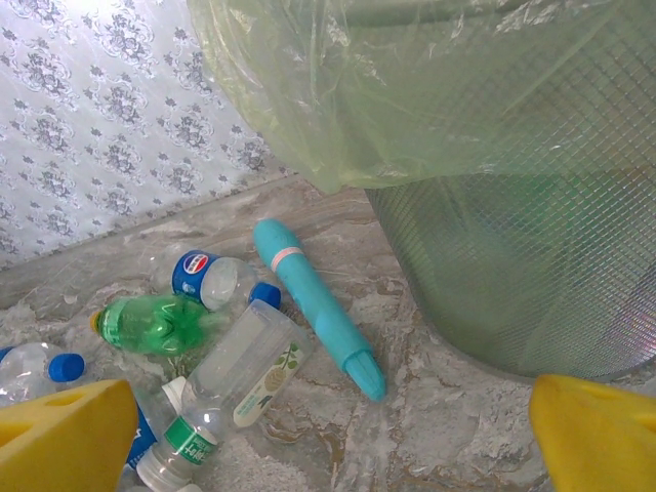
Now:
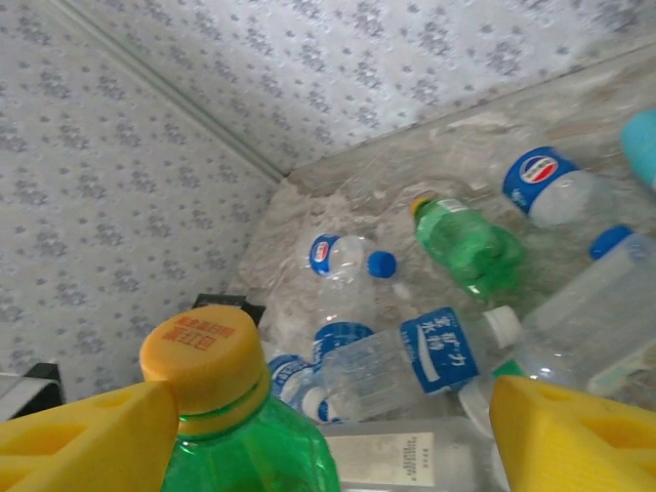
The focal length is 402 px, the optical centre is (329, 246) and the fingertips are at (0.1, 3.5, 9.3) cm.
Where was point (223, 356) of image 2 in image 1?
out of view
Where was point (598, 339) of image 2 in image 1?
[235, 378]
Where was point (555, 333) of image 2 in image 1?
[207, 382]
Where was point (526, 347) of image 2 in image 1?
[188, 401]
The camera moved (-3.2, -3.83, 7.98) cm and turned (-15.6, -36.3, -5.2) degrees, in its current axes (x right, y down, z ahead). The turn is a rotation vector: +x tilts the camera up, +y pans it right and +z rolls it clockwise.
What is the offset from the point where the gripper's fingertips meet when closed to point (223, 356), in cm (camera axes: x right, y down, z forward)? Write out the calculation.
In image 1: out of view, so can't triangulate
Estimated depth ≈ 9.2 cm
Right of the camera = (x - centre x) · depth / focal length = (223 - 329) · 9.2 / 402 = -2.4 cm
Down from the camera = (y - centre y) · depth / focal length = (356 - 246) · 9.2 / 402 = 2.5 cm
From the fingertips = (right, down, depth) - fingertips = (-2.4, 2.5, 9.2) - (0.1, 3.5, 9.3) = (-2.5, -1.0, -0.1) cm
Between the fingers? maybe
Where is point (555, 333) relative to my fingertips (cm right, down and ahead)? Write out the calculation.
In image 1: (207, 382)
Lens distortion: small
Without the rotation = (207, 382) rotated by (15.6, 36.3, 5.2) degrees = (465, 266)
Parallax in x = 465 - 555 = -90 px
Pixels from centre = 465 - 329 = 136 px
Depth = (focal length · move right - pixels from centre · move ahead) / parallax = (402 · (-3.2) - 136 · 7.98) / (-90) = (-1286.4 - 1085.28) / (-90) = -2371.68 / (-90) = 26.4 cm
Right of the camera ≈ 15.0 cm
Down from the camera ≈ 5.8 cm
From the fingertips = (right, down, depth) - fingertips = (15.0, 5.8, 26.4) - (0.1, 3.5, 9.3) = (14.9, 2.3, 17.1) cm
Between the fingers? no
